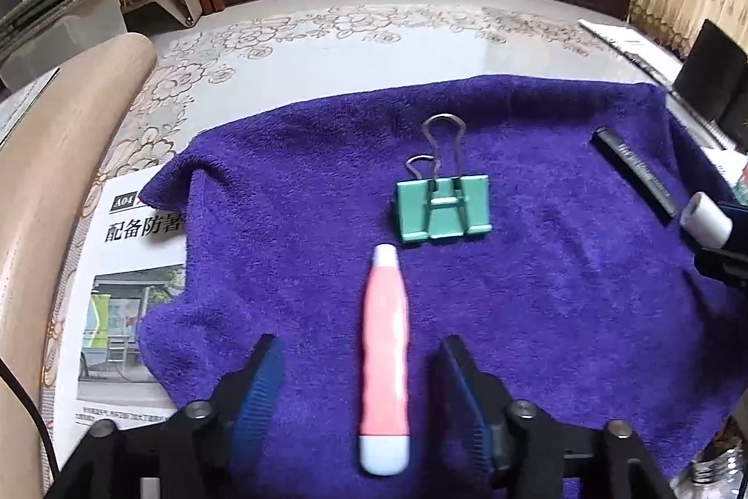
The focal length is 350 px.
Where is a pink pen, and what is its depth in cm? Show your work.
Position in the image: (386, 359)
Opposite edges: (362, 360), (407, 360)
Size in the image = 407 − 362 = 45 px
Real size ≈ 1.6 cm
Distance from the camera = focal length × real size / size in the image = 350 × 1.6 / 45 = 12.4 cm
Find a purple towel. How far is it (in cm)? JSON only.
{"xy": [282, 201], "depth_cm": 15.1}
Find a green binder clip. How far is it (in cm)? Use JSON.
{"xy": [445, 207], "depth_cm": 14.6}
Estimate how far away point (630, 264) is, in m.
0.142
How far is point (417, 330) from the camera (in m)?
0.132
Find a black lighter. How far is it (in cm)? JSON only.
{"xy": [636, 170], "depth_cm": 16.4}
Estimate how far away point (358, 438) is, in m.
0.110
